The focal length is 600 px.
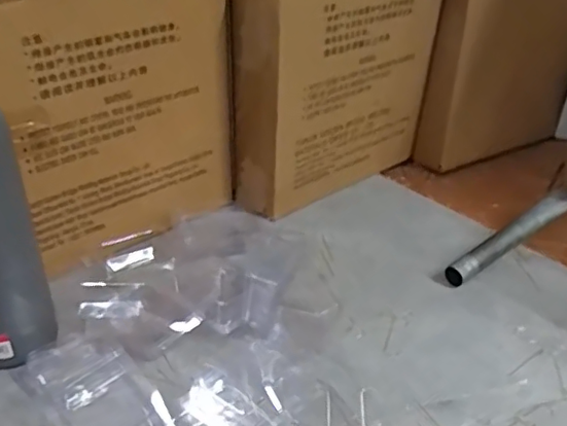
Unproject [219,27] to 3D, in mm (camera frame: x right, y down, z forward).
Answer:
(-68, -191, 658)

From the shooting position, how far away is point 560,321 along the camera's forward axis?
0.595 metres

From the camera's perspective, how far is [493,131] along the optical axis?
88.8 centimetres

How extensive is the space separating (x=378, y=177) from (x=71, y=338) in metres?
0.494

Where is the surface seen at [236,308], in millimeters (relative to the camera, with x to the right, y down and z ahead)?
(-43, 88, 535)

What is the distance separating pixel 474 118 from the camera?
0.854 meters

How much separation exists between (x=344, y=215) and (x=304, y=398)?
0.316m

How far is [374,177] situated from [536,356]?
369 millimetres

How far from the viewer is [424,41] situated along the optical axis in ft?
2.676

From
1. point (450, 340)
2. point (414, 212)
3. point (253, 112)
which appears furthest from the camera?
point (414, 212)

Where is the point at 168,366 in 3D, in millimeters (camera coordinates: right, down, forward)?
(-103, 138, 517)

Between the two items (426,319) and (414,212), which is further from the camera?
(414,212)

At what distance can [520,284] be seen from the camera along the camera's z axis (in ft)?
2.114

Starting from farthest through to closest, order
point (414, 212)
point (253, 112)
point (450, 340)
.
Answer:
1. point (414, 212)
2. point (253, 112)
3. point (450, 340)

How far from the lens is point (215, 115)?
70.3 centimetres

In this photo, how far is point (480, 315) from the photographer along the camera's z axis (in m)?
0.599

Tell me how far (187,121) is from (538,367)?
0.436 meters

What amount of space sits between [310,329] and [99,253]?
253mm

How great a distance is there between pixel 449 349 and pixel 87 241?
387 millimetres

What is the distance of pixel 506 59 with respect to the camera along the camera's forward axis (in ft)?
2.684

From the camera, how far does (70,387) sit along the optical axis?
47.3cm

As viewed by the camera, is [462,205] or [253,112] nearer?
[253,112]
